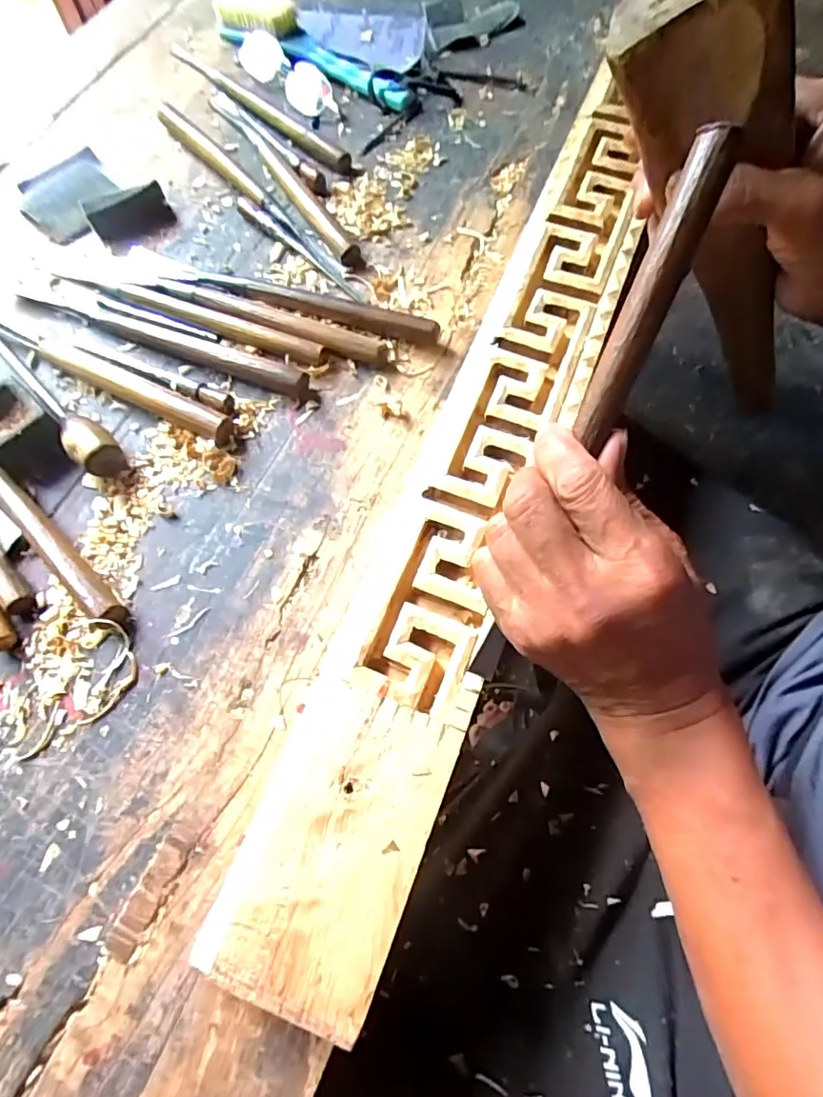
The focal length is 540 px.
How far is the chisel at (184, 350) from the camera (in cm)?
39.6
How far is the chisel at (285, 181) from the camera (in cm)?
45.4
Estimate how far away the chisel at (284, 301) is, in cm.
40.3
